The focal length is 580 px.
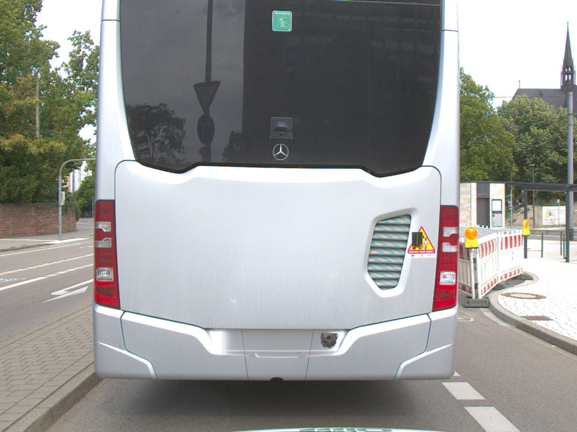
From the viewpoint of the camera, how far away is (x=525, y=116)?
76174 millimetres

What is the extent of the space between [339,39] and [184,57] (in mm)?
1022

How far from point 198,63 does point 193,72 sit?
0.12 meters

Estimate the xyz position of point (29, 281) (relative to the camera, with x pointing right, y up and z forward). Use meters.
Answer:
(-6.42, -1.55, 14.76)

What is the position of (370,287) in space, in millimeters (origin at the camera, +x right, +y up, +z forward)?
(539, -450, 3819)

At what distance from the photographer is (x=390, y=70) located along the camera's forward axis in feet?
12.4

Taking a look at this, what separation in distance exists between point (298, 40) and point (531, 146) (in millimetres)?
78427

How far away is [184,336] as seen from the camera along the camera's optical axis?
3.75m

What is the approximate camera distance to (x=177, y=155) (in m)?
3.76

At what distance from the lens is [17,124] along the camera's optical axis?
138ft

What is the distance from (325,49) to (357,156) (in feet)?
2.27

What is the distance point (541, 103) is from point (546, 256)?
63.5 meters

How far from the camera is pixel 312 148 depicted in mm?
3795

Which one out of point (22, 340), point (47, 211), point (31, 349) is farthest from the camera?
point (47, 211)

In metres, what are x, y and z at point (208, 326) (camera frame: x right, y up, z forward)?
(-0.52, -0.68, 3.79)

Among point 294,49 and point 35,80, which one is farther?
point 35,80

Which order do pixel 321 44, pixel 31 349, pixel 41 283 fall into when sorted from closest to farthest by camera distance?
pixel 321 44 < pixel 31 349 < pixel 41 283

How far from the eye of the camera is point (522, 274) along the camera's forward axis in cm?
1336

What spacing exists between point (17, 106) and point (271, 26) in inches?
1641

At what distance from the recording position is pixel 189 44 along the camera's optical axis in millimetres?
3814

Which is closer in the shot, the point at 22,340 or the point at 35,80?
the point at 22,340

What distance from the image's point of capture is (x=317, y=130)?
12.5ft
